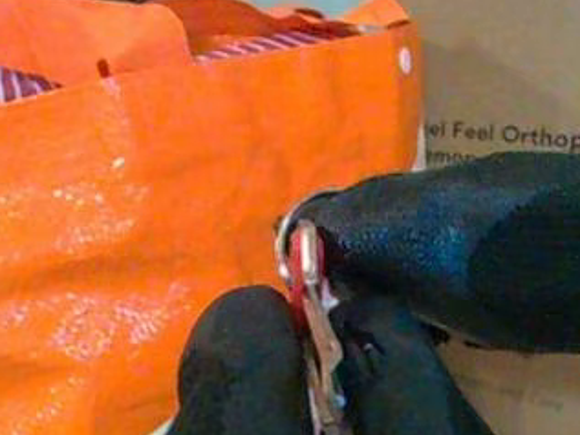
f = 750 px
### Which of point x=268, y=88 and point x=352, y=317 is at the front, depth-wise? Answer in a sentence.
Point x=352, y=317 is closer.

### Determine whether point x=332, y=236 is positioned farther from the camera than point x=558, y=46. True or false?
false

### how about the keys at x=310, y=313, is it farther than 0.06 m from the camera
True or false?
true

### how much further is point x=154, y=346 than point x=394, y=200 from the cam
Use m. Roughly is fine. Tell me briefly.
About 0.14 m.

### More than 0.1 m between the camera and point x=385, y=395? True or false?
false

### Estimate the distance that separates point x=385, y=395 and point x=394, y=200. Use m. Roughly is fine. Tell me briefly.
Just about 0.04 m.

